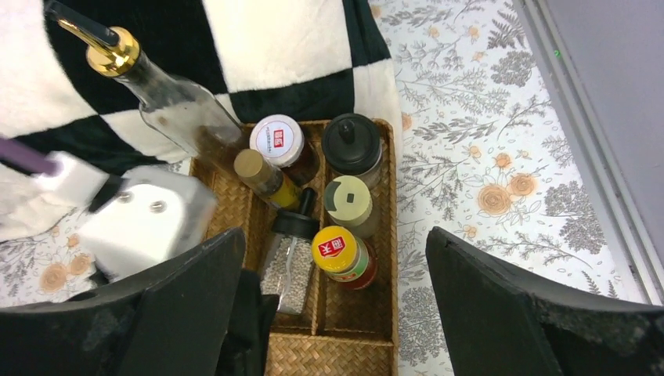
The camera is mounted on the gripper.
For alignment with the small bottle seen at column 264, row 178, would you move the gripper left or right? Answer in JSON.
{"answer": "left"}

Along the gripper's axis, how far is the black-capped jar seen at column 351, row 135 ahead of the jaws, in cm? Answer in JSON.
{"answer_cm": 17.6}

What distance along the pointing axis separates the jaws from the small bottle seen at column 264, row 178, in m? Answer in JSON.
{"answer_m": 0.135}

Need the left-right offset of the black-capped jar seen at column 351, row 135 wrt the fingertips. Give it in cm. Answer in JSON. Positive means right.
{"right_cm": 1.7}

